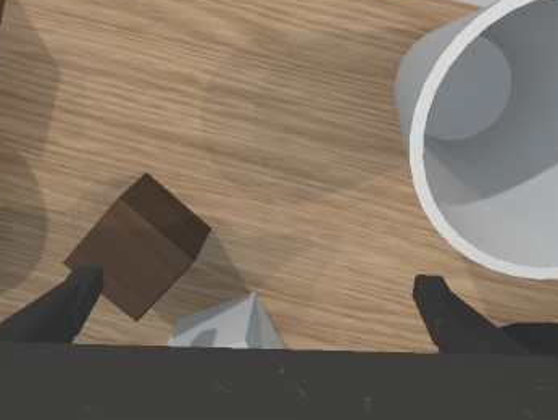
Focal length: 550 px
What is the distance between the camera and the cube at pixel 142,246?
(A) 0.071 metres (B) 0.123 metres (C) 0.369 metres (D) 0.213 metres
D
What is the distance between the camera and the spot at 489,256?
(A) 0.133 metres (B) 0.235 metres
A
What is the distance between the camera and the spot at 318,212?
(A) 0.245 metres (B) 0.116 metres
A
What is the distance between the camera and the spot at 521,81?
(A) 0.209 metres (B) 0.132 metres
A
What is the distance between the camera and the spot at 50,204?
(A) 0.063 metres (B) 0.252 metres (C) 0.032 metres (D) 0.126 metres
B
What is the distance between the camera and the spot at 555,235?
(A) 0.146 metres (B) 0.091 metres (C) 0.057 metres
A
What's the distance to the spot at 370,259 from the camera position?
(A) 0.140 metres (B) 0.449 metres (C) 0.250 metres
C
